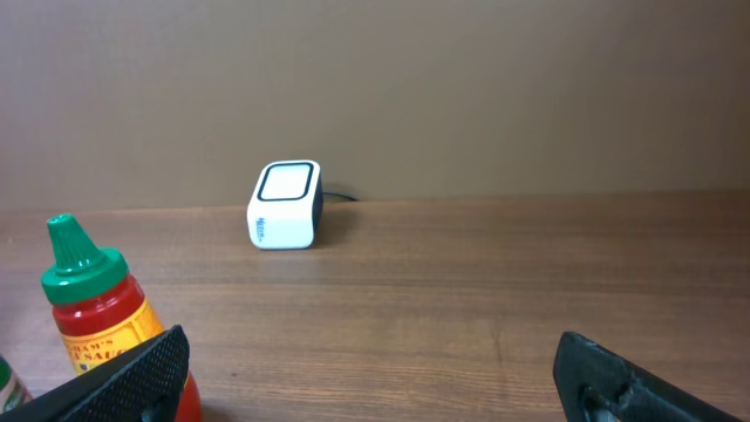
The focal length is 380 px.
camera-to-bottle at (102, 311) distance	20.9 cm
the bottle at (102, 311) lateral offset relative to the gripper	left: 15.0 cm
